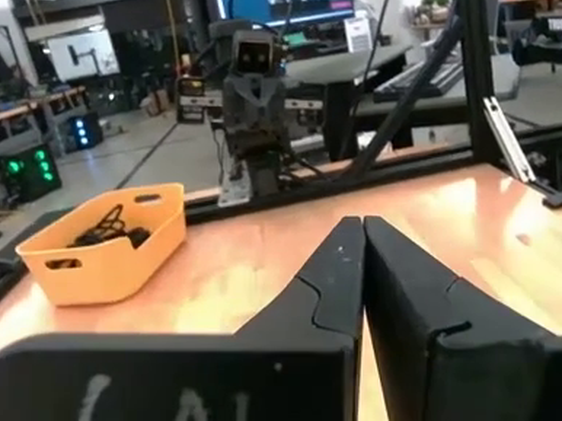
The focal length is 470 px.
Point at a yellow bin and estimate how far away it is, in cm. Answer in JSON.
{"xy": [96, 274], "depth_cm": 51.8}
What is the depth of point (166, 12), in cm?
563.9
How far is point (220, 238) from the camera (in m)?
0.660
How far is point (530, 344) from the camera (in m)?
0.036
